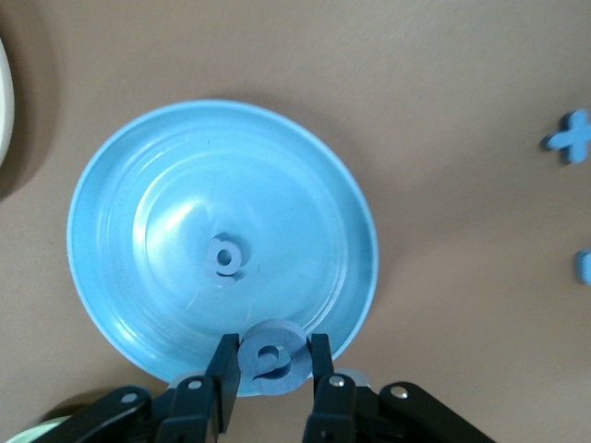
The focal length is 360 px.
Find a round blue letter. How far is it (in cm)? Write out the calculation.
Position in the image: (272, 358)
Opposite edges: (269, 321), (279, 393)
Size in the image = sqrt((279 - 269)**2 + (393 - 321)**2) = 73 px
Actual size ~ 3.0 cm
Depth = focal length * actual size / size in the image = 360 * 3.0 / 73 = 14.8 cm
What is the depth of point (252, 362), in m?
0.146
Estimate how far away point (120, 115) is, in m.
0.233
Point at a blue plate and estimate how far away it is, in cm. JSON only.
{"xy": [158, 185], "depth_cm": 23.6}
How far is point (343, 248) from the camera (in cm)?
23.3
